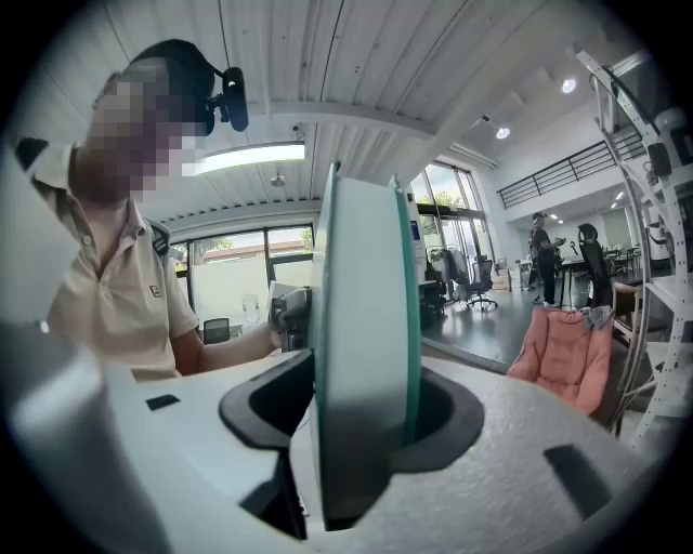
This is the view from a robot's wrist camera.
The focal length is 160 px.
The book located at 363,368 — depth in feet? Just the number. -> 0.2
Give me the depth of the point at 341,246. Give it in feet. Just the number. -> 0.3
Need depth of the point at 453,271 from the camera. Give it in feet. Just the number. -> 11.8
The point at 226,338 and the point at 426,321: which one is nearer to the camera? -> point at 226,338
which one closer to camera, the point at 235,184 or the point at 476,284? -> point at 235,184
